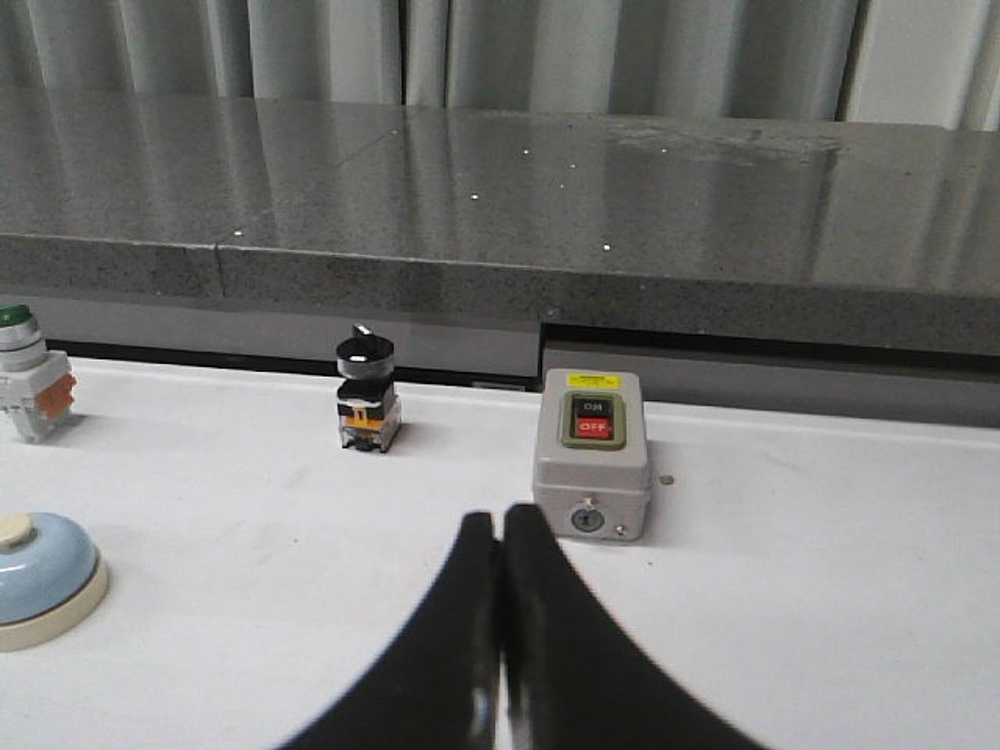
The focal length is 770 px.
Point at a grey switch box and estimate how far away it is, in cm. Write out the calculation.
Position in the image: (591, 457)
Edges: (536, 451), (647, 457)
Size in pixels = √((647 - 536)² + (457 - 451)²) = 111 px
Actual size ≈ 5.5 cm
Depth = focal length · actual size / size in pixels = 770 · 5.5 / 111 = 38.2 cm
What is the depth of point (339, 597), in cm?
36.5
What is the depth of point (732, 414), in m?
0.520
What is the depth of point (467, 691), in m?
0.068
